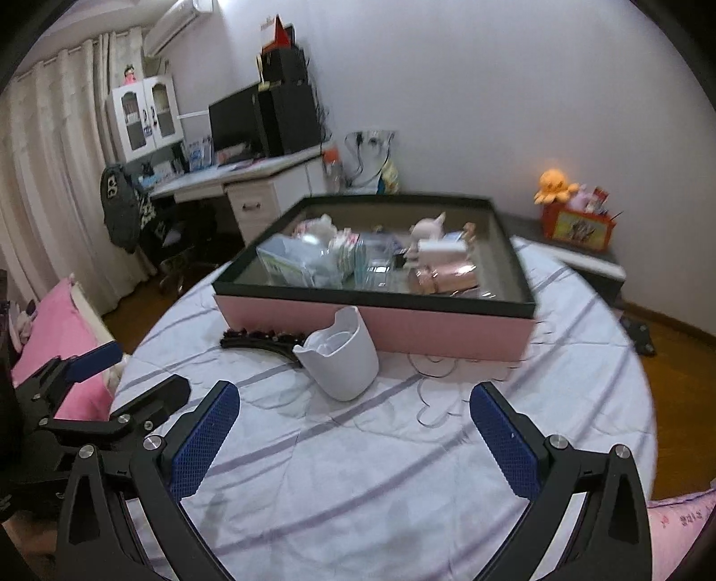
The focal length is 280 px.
Operator: From where this photo was taken, how far away is the surface at <147, 219>?
Robot: roughly 131.8 centimeters
Operator: Guess how far the surface at <457, 410> is from the lens.
Robot: roughly 17.5 centimeters
Operator: Looking at this photo, what's the depth of the surface at <283, 266>?
Robot: roughly 25.4 centimeters
Operator: How much further from the lens than the surface at <273, 445> is the surface at <147, 250>?
Robot: roughly 127.6 centimeters
Operator: How much farther from the viewer is the surface at <590, 296> than the surface at <479, 370>?
Robot: roughly 3.6 centimeters
Operator: For the log: distance between the surface at <479, 370> and the surface at <147, 219>?
Robot: roughly 187.6 centimeters
